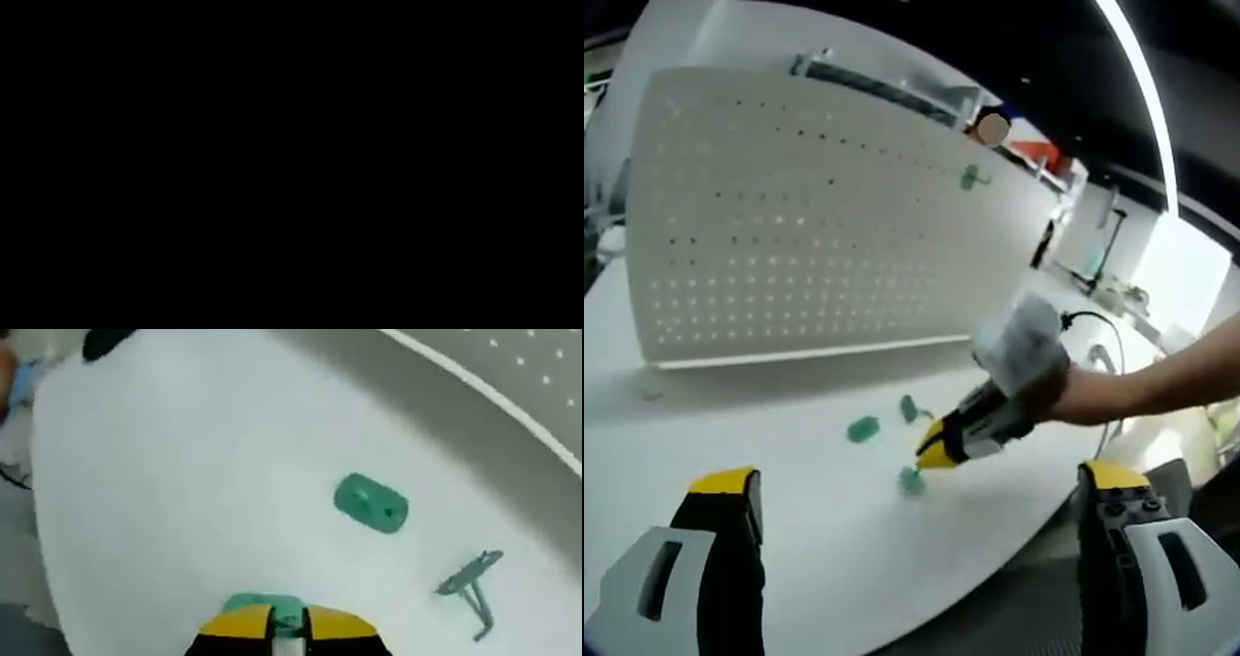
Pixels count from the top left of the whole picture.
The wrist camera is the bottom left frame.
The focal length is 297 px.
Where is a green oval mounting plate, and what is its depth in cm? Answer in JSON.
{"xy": [371, 501], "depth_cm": 16.6}
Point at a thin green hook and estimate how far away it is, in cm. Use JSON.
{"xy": [473, 584], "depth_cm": 12.8}
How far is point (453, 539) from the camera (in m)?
0.15
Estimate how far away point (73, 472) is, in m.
0.23
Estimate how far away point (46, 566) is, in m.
0.17
